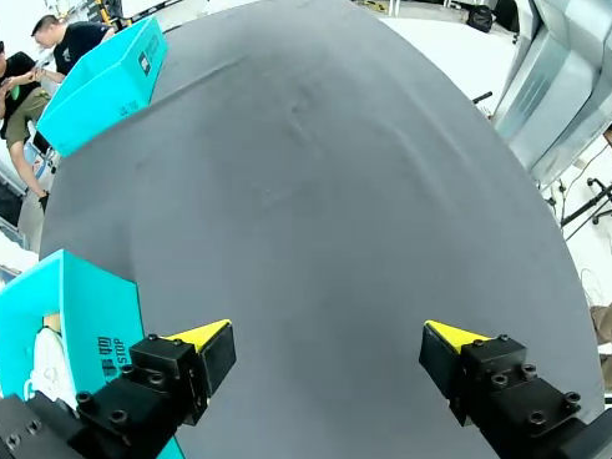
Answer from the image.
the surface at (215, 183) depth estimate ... 364 mm.
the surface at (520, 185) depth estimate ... 330 mm.
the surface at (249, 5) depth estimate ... 710 mm.
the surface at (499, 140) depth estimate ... 370 mm.
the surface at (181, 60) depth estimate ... 549 mm.
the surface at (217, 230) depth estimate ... 335 mm.
